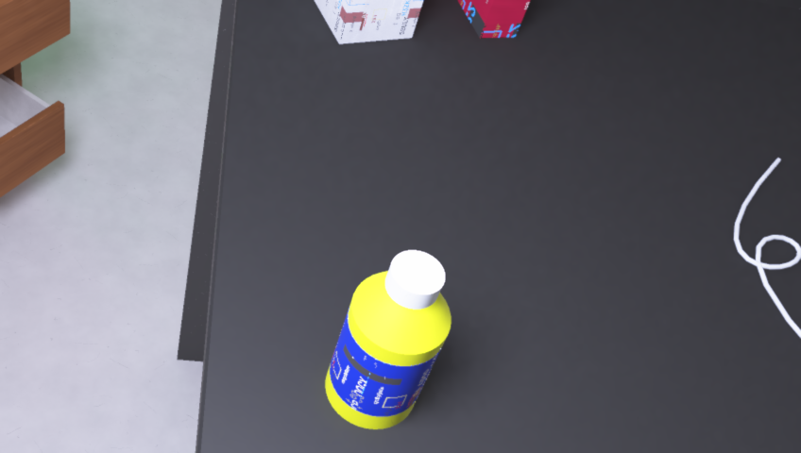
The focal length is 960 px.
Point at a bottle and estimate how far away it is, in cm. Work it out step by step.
Pixel: (389, 342)
Edge pixels: (343, 322), (437, 355)
Span in the image = sqrt((437 - 343)^2 + (355 - 322)^2) = 100 px
Physical span ≈ 5.5 cm
Depth = focal length * physical span / span in the image = 960 * 5.5 / 100 = 52.8 cm
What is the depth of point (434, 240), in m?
0.694
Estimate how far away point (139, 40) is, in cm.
200.3
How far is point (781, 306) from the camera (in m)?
0.730
